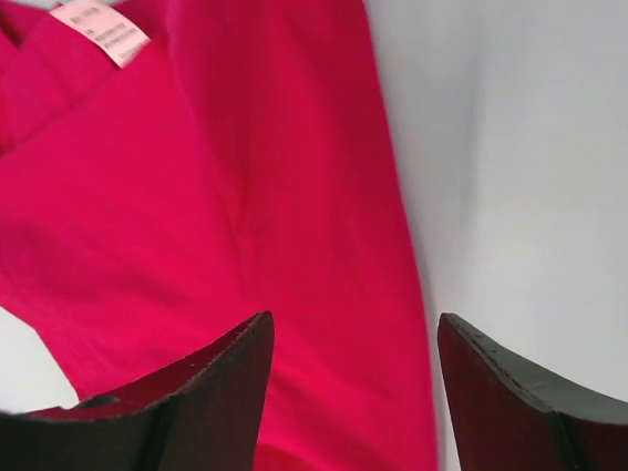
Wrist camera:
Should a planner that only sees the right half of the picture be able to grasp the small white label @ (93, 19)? no
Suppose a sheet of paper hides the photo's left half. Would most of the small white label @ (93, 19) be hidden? yes
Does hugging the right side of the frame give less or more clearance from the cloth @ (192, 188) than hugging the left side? more
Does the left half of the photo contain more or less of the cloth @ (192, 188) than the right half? more
